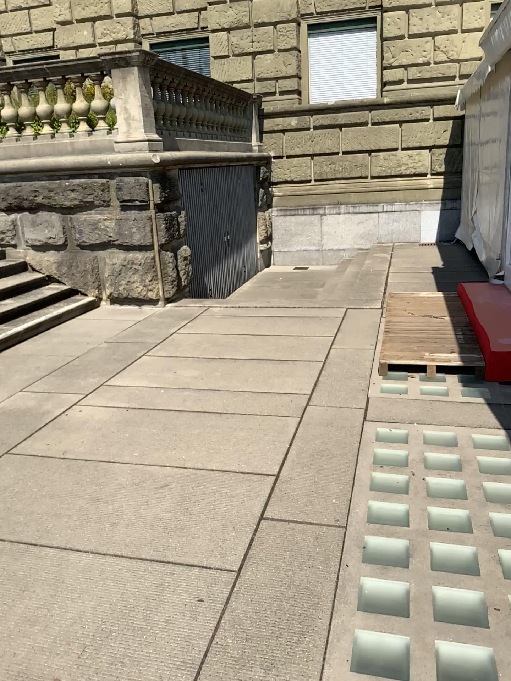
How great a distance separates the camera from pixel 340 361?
4.65 metres

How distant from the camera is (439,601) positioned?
6.82 feet

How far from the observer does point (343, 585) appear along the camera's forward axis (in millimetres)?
2182

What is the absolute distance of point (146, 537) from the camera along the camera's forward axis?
2506mm

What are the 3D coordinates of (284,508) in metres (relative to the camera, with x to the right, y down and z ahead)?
(0.14, 0.83, 2.69)

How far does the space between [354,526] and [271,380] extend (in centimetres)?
188

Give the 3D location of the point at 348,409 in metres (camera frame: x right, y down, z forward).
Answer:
(0.62, 0.51, 3.73)

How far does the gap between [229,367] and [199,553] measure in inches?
94.3

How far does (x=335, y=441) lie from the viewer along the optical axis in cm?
331

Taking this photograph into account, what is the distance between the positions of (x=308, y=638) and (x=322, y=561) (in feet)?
1.32

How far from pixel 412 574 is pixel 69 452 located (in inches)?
81.2

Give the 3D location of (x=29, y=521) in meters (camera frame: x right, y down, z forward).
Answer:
(-1.06, 0.89, 2.68)

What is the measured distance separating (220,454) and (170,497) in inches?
18.6

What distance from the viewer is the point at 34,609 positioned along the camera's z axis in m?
2.12

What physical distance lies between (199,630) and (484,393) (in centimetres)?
272

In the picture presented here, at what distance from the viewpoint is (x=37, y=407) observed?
4.14 m

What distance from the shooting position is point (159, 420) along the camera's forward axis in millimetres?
3709

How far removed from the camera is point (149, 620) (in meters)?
2.05
